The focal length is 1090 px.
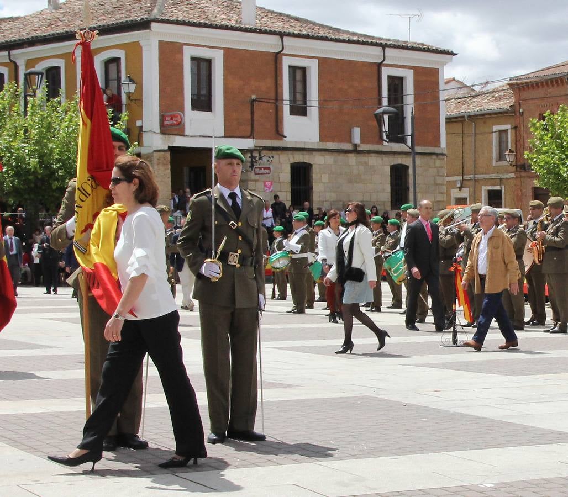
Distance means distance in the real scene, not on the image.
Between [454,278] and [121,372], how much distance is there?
1231 cm

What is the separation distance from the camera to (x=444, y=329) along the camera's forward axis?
54.2 feet

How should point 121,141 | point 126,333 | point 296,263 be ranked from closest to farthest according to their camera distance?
point 126,333, point 121,141, point 296,263

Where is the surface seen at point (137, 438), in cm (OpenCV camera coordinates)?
(-95, 123, 707)

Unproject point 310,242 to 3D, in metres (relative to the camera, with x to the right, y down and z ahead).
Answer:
(0.53, -0.13, 21.86)

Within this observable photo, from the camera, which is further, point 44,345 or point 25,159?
point 25,159

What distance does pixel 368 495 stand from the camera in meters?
5.70

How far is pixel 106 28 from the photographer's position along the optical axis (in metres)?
37.2

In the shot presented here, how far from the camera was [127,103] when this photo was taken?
121 feet

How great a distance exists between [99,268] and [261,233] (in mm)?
1556

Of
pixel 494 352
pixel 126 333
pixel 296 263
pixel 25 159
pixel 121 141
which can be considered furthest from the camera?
pixel 25 159

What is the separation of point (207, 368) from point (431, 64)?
38177mm

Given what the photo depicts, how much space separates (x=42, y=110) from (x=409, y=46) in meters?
14.8

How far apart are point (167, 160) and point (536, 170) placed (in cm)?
2046

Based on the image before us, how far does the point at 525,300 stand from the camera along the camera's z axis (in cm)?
2214

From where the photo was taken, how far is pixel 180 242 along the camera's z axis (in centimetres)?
766

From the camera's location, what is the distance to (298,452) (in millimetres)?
6902

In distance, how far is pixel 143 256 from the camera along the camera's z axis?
6266 mm

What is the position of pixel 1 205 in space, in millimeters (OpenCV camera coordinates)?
(-9683, -1489, 37375)

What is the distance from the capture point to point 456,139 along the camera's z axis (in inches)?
2426

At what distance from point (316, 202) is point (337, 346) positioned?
26.8 metres

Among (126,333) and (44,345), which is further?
(44,345)

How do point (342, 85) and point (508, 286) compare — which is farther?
point (342, 85)
